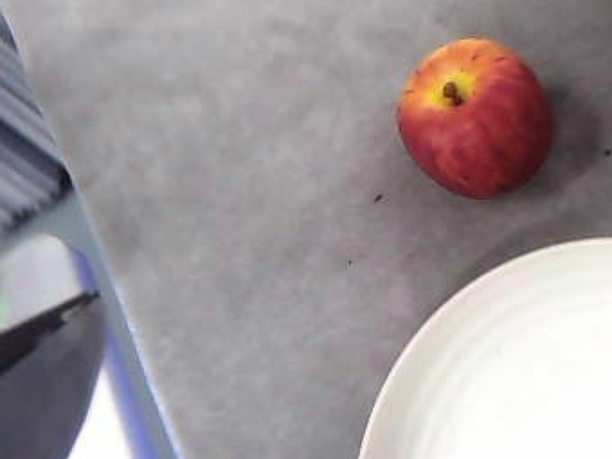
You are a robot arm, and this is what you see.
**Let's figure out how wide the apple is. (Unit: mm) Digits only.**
74

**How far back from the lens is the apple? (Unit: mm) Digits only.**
359

